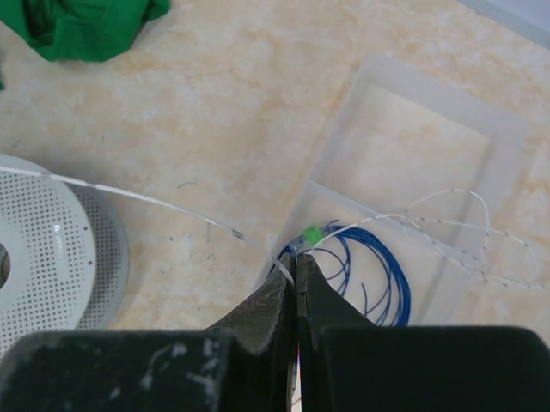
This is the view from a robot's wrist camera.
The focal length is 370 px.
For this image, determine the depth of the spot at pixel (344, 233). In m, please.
The depth is 0.37 meters.

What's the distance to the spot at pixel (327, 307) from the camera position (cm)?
About 9 centimeters.

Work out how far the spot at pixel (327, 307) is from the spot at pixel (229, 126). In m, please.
It's about 0.35 meters.

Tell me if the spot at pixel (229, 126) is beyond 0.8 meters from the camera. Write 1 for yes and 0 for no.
0

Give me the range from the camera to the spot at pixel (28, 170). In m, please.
Looks like 0.34 meters.

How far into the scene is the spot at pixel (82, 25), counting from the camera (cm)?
The camera is 40 centimeters from the spot at pixel (82, 25).

